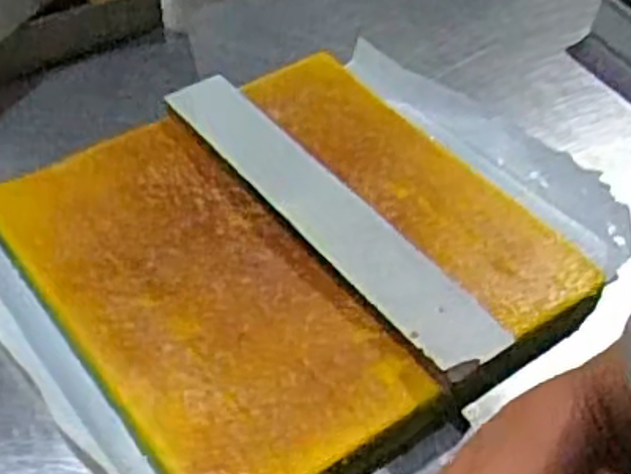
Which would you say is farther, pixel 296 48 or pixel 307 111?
pixel 296 48

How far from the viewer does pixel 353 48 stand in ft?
3.665

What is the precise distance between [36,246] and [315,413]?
309 mm

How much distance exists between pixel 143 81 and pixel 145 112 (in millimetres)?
43

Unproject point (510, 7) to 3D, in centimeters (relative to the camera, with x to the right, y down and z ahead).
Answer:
(26.5, -31.2, 122.0)

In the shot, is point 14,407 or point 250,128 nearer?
point 14,407

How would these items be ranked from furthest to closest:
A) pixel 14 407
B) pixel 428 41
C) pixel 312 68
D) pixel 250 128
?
pixel 428 41
pixel 312 68
pixel 250 128
pixel 14 407

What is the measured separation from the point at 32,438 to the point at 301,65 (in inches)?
21.36

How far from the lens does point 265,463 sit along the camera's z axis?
670mm

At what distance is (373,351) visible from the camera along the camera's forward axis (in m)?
0.752

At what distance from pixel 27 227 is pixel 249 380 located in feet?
0.899

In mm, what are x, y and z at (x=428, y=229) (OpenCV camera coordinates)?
(108, -7, 855)

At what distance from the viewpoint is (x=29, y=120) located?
1.011 m

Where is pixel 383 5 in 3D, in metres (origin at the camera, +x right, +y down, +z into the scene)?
(0.089, -0.304, 1.176)

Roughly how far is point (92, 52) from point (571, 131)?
0.585 m

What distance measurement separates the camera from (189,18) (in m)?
1.194

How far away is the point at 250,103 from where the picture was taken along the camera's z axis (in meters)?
0.966

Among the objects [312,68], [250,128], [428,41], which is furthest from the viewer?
[428,41]

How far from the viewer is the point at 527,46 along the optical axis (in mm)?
1176

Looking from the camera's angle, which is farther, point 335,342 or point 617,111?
point 617,111

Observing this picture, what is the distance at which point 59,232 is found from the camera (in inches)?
32.39

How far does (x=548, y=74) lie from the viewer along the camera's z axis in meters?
1.132

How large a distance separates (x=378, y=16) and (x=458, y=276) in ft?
1.570
